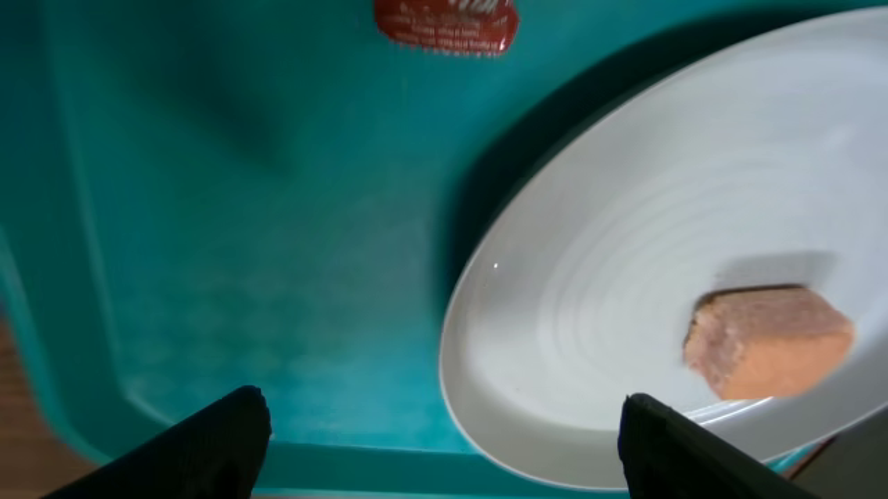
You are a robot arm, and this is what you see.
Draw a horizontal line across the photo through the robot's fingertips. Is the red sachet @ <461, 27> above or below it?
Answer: above
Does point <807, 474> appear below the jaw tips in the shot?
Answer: yes
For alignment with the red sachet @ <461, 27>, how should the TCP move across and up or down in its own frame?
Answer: right 0.4 centimeters and up 7.3 centimeters
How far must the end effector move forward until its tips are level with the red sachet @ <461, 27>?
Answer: about 2.8 centimeters
